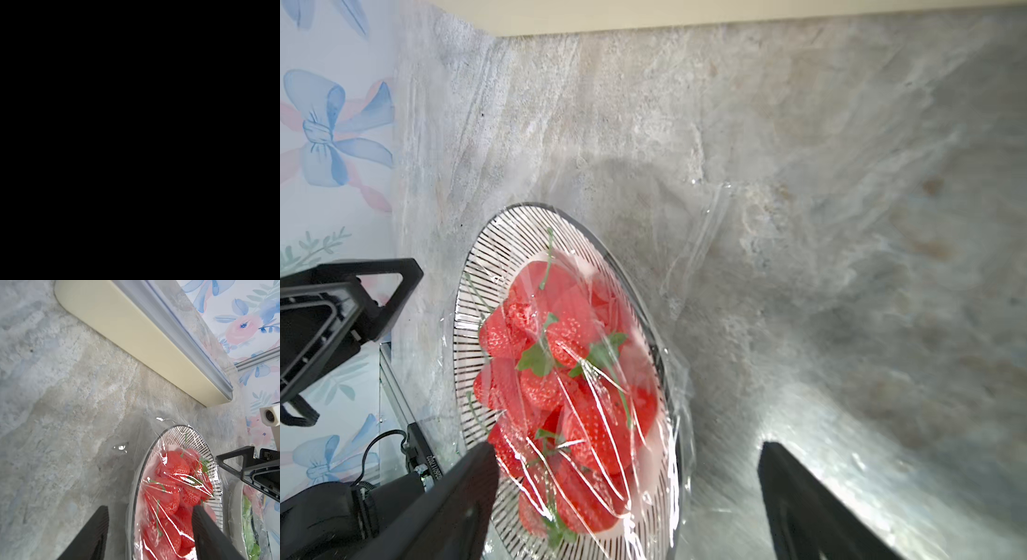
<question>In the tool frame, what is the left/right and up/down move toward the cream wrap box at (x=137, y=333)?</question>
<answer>left 1.6 centimetres, up 9.2 centimetres</answer>
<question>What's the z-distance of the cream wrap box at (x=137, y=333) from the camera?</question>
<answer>17.7 centimetres</answer>
